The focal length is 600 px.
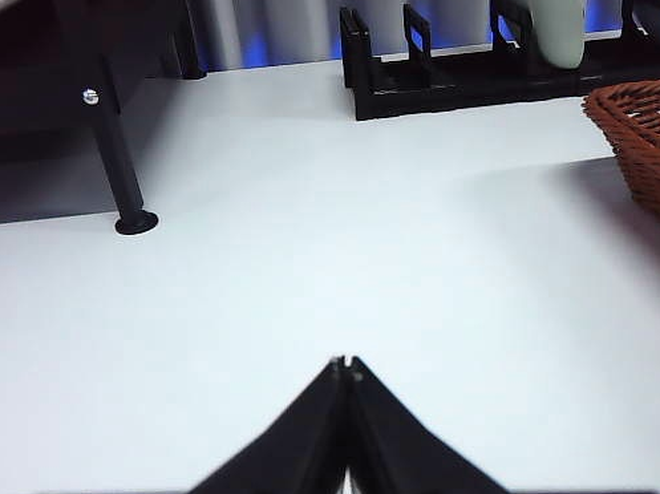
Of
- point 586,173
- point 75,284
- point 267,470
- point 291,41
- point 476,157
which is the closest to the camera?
point 267,470

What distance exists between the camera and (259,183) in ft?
1.554

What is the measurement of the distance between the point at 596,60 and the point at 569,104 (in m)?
0.087

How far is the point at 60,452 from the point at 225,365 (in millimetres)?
79

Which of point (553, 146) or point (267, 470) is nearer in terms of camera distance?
point (267, 470)

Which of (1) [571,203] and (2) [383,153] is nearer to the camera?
(1) [571,203]

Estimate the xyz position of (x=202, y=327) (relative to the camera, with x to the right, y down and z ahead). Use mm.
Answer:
(-68, 43, 325)

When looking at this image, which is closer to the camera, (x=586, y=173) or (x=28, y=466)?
(x=28, y=466)

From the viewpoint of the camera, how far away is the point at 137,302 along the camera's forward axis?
35.0 centimetres

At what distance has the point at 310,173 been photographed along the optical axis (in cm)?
48.3

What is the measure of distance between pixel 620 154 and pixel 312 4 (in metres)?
0.485

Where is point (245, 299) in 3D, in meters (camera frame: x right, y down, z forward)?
(-0.048, 0.030, 0.343)

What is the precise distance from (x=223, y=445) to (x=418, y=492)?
0.642ft

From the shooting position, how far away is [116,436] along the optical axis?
265mm

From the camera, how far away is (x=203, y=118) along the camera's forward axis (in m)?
0.615

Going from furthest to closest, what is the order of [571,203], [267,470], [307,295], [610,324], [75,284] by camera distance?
[571,203] → [75,284] → [307,295] → [610,324] → [267,470]

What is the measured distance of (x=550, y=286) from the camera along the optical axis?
1.084 ft

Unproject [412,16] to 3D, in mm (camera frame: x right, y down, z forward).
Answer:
(83, -231, 608)

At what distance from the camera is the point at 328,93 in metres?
0.656

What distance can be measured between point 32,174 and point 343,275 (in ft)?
1.051

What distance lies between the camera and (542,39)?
552 millimetres

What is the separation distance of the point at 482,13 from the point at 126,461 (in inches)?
27.27

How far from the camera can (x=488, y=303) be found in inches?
12.69
